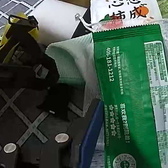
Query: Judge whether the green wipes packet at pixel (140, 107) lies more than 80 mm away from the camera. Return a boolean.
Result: True
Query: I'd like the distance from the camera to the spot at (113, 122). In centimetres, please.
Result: 12.3 cm from the camera.
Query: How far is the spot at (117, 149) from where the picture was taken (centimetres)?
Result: Close to 11.8 cm.
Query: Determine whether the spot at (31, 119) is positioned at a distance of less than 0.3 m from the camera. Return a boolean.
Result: True
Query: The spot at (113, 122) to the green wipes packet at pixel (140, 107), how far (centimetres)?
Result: Roughly 2.2 cm.
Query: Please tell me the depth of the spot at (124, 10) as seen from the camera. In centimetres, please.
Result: Its depth is about 14.8 cm.
